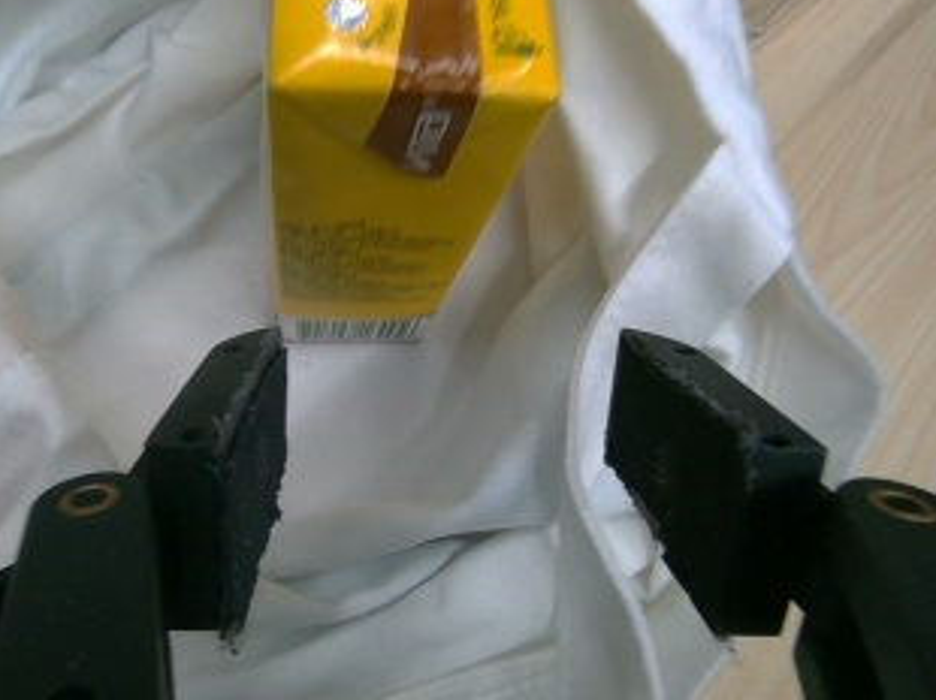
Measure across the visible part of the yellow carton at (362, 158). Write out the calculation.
True size ≈ 3.8 cm
Edges: (270, 158), (520, 158)
Size in pixels = 520 - 270 = 250 px
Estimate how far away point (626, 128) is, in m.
0.145
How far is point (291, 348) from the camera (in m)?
0.184
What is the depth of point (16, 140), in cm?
17.1
